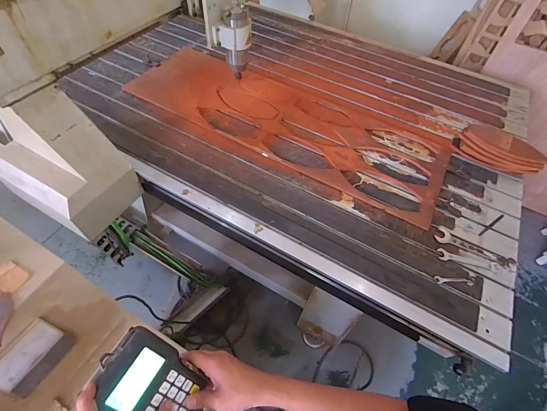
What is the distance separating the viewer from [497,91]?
1.498m

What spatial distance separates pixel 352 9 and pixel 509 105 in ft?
5.181

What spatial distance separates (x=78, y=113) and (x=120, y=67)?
0.646 meters

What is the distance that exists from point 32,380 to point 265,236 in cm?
63.4

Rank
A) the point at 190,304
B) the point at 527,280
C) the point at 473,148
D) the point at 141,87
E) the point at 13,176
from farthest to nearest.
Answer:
the point at 527,280, the point at 190,304, the point at 141,87, the point at 473,148, the point at 13,176

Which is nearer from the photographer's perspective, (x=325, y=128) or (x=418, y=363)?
(x=325, y=128)

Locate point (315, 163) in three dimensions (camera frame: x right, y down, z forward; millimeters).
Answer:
(166, -166, 1167)

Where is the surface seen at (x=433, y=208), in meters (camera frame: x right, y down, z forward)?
(0.562, 0.012, 1.040)

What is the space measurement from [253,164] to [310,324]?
2.815 ft

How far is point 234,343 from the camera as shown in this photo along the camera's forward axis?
142.7 centimetres

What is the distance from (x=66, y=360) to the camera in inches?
20.67

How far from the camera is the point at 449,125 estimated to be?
1.321m

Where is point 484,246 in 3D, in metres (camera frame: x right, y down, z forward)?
(0.699, 0.134, 0.980)

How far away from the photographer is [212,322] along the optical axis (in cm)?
148.8

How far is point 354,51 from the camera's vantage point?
5.644 feet

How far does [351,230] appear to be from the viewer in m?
0.988

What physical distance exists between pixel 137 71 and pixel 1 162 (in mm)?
733

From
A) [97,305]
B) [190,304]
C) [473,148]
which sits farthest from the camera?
[190,304]

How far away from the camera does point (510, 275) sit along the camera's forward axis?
925 mm

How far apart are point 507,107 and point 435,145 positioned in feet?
1.739

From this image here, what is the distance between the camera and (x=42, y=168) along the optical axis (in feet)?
3.289

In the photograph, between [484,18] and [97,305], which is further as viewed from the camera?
[484,18]

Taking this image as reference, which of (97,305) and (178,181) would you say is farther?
(178,181)
